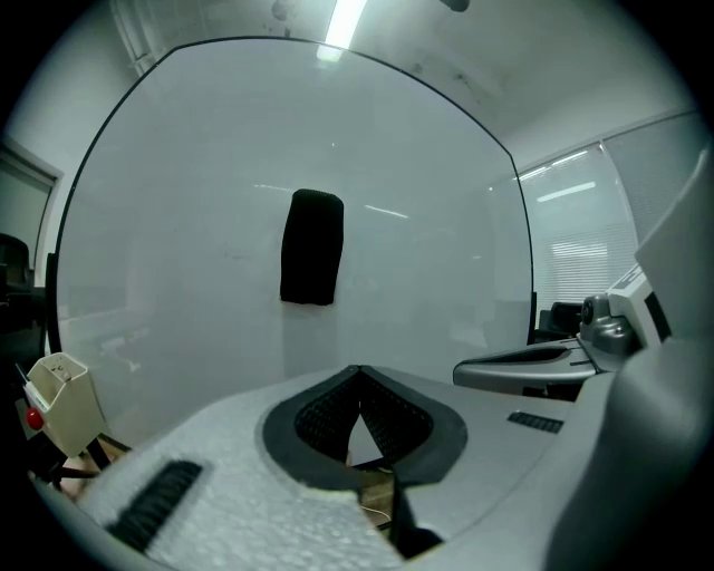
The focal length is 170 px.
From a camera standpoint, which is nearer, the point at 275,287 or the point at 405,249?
the point at 275,287

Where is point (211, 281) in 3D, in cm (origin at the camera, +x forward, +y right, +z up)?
(13.9, -14.7, 0.3)

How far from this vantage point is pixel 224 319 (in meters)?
0.143

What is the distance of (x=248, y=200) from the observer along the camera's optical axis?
0.496 feet

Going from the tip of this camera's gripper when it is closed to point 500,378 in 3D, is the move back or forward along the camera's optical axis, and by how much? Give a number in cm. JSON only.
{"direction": "back", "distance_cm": 2.5}

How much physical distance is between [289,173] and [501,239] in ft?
1.530

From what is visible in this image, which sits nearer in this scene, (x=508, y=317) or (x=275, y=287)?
(x=275, y=287)

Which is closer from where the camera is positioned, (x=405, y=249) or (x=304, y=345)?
(x=304, y=345)

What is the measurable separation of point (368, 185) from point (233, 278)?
7.66 inches

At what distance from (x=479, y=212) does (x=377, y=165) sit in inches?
9.80

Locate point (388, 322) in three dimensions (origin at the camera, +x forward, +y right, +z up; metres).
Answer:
(0.211, 0.040, -0.049)

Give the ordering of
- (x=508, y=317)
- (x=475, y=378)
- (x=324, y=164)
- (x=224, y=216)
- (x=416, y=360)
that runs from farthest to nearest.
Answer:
1. (x=508, y=317)
2. (x=416, y=360)
3. (x=324, y=164)
4. (x=224, y=216)
5. (x=475, y=378)

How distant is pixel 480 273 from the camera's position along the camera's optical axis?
0.950 feet

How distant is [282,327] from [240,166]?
18.8 cm

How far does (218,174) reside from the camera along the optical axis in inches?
5.34

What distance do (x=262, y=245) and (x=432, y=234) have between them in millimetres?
231

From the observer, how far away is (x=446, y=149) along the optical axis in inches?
10.63

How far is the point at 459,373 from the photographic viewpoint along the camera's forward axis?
119 mm

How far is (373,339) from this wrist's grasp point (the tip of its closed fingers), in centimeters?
9.4

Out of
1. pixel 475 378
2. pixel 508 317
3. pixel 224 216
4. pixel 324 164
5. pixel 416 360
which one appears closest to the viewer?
pixel 475 378

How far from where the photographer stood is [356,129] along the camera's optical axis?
197mm

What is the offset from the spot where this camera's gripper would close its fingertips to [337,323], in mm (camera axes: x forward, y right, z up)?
(77, -30, 9)

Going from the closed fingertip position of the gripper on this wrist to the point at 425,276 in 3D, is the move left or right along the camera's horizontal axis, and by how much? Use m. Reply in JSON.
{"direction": "right", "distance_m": 0.091}

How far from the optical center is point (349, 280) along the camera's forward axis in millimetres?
192

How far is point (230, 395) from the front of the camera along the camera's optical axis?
14.0 centimetres

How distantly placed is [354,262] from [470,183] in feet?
1.083

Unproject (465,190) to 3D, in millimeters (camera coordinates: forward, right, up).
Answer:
(283, 222, 194)
